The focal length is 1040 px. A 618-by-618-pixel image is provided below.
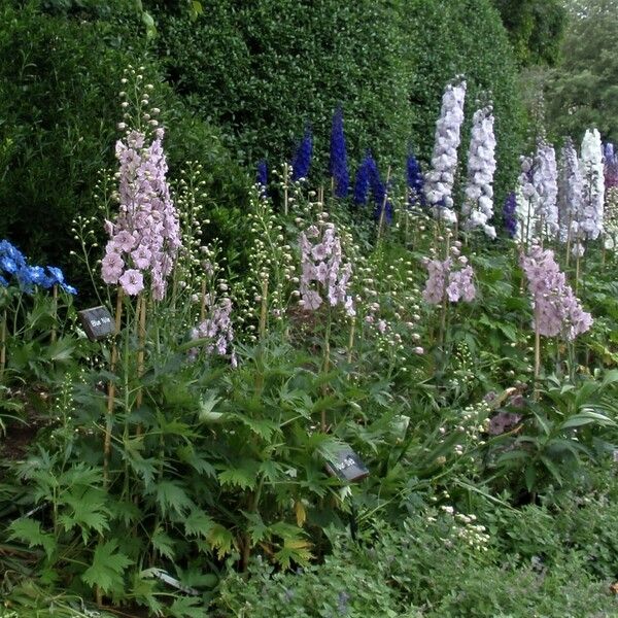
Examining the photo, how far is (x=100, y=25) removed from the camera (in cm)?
530

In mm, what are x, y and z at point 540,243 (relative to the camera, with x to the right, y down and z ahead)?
(1317, -373, 5914)

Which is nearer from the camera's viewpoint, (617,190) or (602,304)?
(602,304)

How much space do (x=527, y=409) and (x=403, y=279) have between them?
5.40 ft

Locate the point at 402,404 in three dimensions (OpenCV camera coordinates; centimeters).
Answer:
(37, 38, 413)

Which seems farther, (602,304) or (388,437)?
(602,304)

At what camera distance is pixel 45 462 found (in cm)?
313

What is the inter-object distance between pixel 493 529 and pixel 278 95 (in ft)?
13.3

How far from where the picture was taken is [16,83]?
4.71 meters

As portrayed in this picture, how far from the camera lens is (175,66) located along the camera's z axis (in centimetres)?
661

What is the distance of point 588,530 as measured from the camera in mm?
3855

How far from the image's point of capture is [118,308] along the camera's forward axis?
11.0 ft

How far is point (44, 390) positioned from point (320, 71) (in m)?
3.87

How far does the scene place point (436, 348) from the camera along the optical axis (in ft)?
16.1

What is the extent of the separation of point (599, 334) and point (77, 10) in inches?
142

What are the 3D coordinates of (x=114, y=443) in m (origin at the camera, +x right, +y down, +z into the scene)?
(-0.62, 0.43, 3.33)

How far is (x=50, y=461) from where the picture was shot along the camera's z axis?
10.4 ft

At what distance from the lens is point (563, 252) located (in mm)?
7883

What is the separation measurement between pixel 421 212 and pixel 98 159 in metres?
2.84

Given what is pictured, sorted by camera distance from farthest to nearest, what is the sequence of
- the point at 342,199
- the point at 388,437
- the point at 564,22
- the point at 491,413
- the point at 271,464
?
the point at 564,22 → the point at 342,199 → the point at 491,413 → the point at 388,437 → the point at 271,464

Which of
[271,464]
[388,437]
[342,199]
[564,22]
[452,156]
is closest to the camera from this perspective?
[271,464]

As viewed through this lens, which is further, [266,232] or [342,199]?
[342,199]

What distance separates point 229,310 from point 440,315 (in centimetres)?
141
